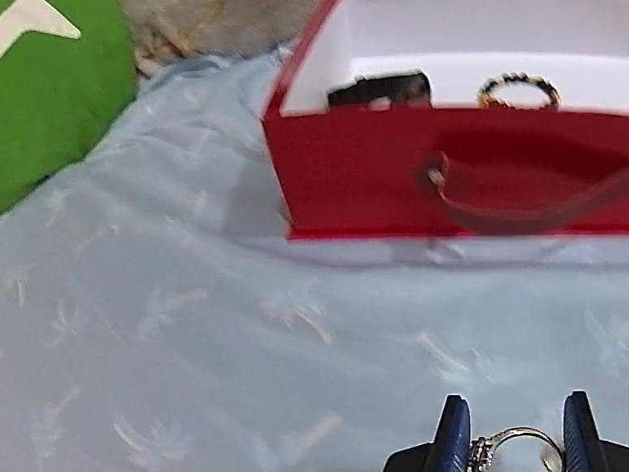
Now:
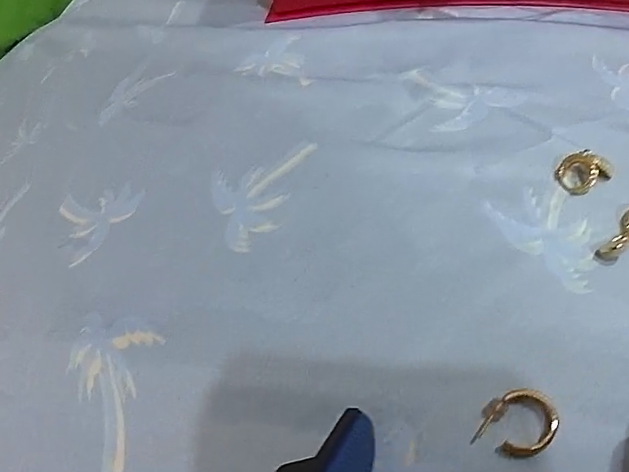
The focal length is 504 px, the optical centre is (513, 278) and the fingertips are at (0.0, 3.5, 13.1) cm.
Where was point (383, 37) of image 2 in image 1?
[396, 288]
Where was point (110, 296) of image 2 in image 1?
out of view
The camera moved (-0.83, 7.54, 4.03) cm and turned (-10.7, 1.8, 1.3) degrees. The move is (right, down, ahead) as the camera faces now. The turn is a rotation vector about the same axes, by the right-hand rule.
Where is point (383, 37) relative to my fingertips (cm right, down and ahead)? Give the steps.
In image 1: (396, 288)
Lens distortion: too large to triangulate
Depth ≈ 22.6 cm
Right of the camera ≈ -6.5 cm
Down from the camera ≈ -12.1 cm
Offset = (right, down, depth) - fingertips = (-6.5, -12.1, 22.6) - (0.0, 3.5, 13.1) = (-6.5, -15.6, 9.5) cm
Would the fingertips close on that exact spot? no
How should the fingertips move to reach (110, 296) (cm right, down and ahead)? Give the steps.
In image 1: out of view, so can't triangulate
Depth ≈ 13.3 cm
Right of the camera ≈ -14.0 cm
Down from the camera ≈ 0.7 cm
Offset = (right, down, depth) - fingertips = (-14.0, 0.7, 13.3) - (0.0, 3.5, 13.1) = (-14.0, -2.8, 0.2) cm
Would the fingertips close on that exact spot? no
